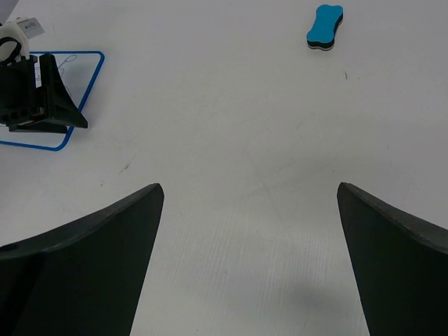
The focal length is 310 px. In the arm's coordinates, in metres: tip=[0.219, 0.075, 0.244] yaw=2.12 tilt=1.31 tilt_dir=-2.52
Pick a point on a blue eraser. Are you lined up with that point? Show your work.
Blue eraser: pixel (321, 37)
Spot straight below the gripper: (302, 249)
Gap right in the picture ≈ 0.051 m
Gap up in the picture ≈ 0.296 m
Picture right, in the arm's axes = (cos(yaw), sin(yaw)) = (cos(2.12), sin(2.12)) = (-0.522, 0.853)
Picture up, in the arm's axes = (-sin(yaw), cos(yaw)) = (-0.853, -0.522)
Move = gap right × picture right + gap up × picture up = 0.051 × (-0.522, 0.853) + 0.296 × (-0.853, -0.522) = (-0.279, -0.111) m
Goal = tip + move = (0.219, 0.075) + (-0.279, -0.111) = (-0.060, -0.036) m
Distance to move = √((-0.279)² + (-0.111)²) = 0.300 m
Lined up (within 0.02 m)? 0.300 ≥ 0.02, so no
